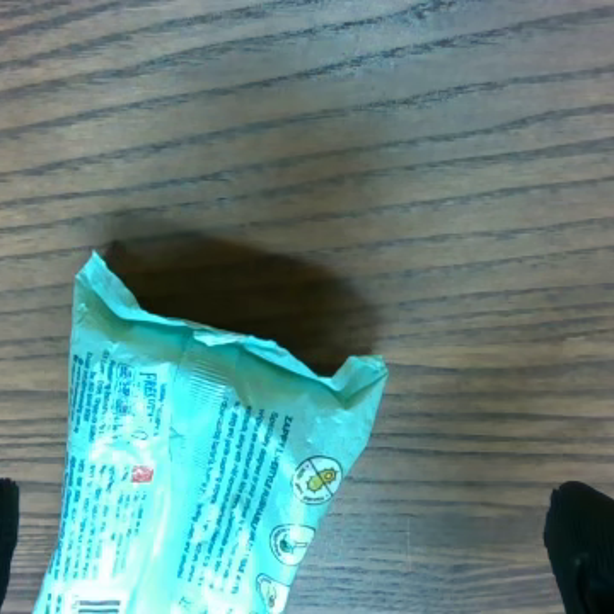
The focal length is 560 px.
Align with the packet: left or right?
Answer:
Looks like left.
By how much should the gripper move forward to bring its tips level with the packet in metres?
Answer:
About 0.034 m.
